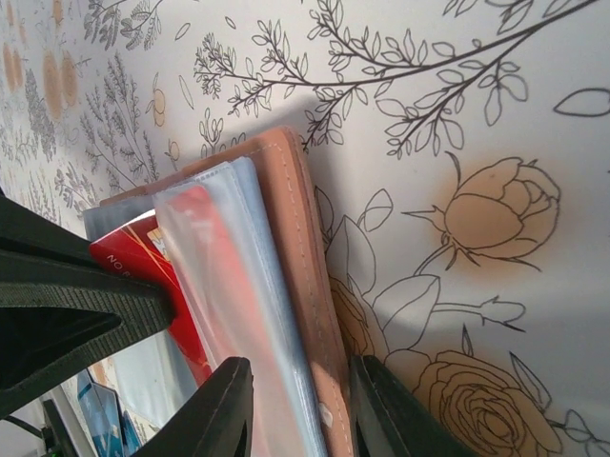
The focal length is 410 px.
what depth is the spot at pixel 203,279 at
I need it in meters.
Depth: 0.116 m.
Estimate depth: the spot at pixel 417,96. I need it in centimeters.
Estimated at 7.5 cm.
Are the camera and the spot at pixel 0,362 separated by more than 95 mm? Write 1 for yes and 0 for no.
1
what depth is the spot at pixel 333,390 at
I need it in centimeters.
Close to 10.3 cm.
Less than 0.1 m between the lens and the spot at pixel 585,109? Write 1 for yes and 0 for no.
1
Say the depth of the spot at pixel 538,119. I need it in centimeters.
Roughly 6.2 cm.
